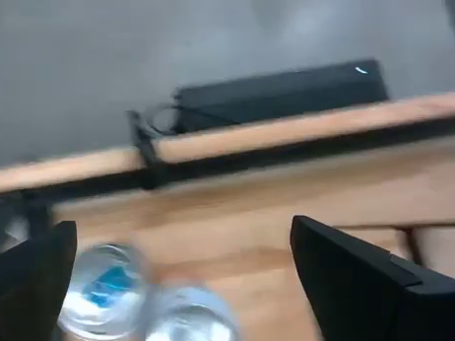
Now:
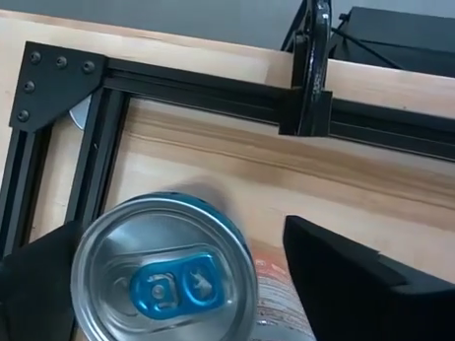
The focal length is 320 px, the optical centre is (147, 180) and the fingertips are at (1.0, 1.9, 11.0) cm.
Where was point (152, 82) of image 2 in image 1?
[59, 193]
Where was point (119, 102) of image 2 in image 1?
[43, 213]
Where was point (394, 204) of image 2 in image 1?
[232, 208]
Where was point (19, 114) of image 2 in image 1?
out of view
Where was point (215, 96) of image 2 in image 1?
[102, 186]
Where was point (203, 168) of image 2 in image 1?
[115, 232]
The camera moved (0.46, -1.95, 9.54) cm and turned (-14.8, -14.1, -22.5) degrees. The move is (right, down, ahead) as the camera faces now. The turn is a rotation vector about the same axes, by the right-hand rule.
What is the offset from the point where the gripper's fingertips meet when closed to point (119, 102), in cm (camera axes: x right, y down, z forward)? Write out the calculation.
Same point in image 1: (43, 213)
Lens distortion: small, but the parallax is too slight for a reliable depth
Estimated depth ≈ 21.1 cm
Right of the camera = (x − centre x) × depth / focal length = (119 − 147) × 21.1 / 320 = -1.8 cm
Down from the camera = (y − centre y) × depth / focal length = (102 − 180) × 21.1 / 320 = -5.1 cm
From the fingertips = (right, down, depth) − fingertips = (-1.8, -5.1, 21.1) − (1.0, 1.9, 11.0) = (-2.8, -7.0, 10.1) cm
Between the fingers? no
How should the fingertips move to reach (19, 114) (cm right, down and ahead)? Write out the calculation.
Same point in image 1: out of view, so can't triangulate
Estimated depth ≈ 21.7 cm
Right of the camera = (x − centre x) × depth / focal length = (19 − 147) × 21.7 / 320 = -8.7 cm
Down from the camera = (y − centre y) × depth / focal length = (114 − 180) × 21.7 / 320 = -4.5 cm
From the fingertips = (right, down, depth) − fingertips = (-8.7, -4.5, 21.7) − (1.0, 1.9, 11.0) = (-9.7, -6.4, 10.7) cm
Between the fingers? no
